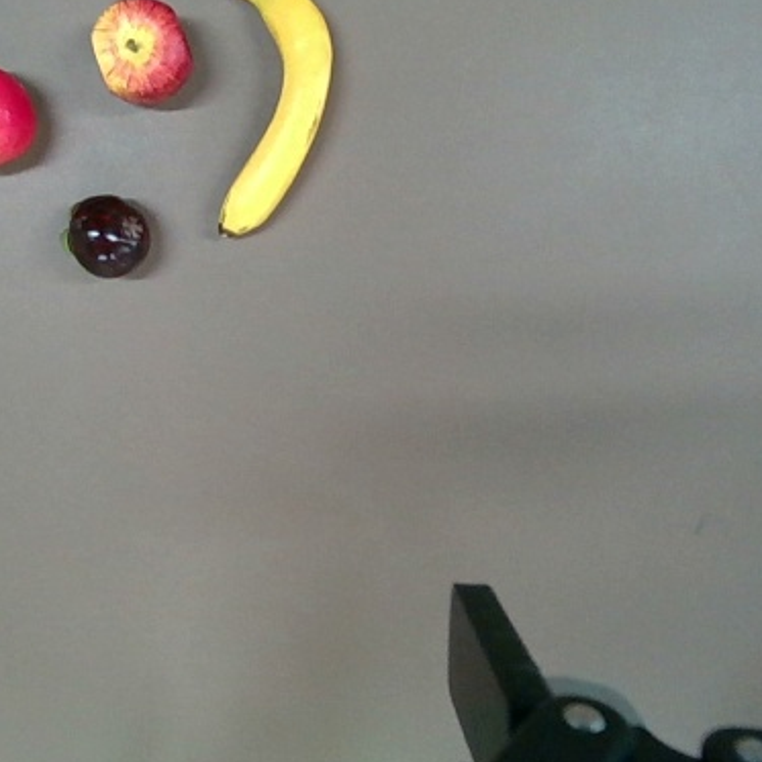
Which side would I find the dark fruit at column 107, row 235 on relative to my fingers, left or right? Left
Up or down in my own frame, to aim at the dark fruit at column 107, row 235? Up
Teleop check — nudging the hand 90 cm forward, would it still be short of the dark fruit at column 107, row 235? No
